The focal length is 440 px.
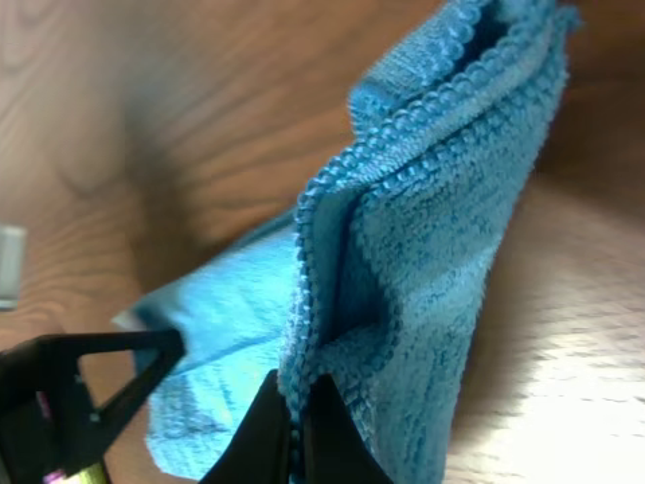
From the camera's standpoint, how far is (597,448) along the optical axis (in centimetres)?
13.1

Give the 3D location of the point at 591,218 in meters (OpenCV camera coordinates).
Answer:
(0.072, -0.006, 0.121)

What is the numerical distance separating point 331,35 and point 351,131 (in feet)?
0.119

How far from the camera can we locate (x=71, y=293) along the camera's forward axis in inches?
15.35

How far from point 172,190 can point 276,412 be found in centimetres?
20.4

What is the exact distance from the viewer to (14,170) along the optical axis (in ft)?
1.442

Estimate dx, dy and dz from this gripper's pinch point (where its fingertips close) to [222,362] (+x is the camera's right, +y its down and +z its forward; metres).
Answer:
(-0.048, 0.031, 0.138)

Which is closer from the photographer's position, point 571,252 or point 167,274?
point 571,252

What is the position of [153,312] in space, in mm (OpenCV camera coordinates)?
(-103, 43, 261)

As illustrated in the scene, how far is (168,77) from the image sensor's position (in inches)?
9.16

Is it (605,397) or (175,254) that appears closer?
(605,397)

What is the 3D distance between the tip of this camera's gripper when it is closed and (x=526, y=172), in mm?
86

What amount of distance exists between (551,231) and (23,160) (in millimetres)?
470

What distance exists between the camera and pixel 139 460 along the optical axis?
358 millimetres

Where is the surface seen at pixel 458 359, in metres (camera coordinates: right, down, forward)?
(0.043, 0.037, 0.140)

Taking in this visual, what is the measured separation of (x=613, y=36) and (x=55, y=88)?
14.47 inches

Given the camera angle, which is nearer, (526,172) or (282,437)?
(282,437)

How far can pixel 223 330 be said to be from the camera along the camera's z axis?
0.224 metres

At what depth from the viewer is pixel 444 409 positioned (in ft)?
0.456

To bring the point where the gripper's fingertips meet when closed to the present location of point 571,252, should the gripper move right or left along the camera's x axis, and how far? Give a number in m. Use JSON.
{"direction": "right", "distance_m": 0.076}

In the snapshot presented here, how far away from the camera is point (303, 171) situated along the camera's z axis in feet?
0.601

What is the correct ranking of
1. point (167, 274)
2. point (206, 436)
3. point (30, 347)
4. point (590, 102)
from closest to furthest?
point (590, 102) < point (30, 347) < point (206, 436) < point (167, 274)

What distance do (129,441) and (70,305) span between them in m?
0.138

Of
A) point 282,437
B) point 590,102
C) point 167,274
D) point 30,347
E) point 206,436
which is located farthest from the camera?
point 167,274

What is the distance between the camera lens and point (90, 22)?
10.89 inches

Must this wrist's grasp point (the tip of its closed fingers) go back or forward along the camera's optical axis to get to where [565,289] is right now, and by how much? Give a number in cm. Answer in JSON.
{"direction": "forward", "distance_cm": 3.4}

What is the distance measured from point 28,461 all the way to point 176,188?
0.487 feet
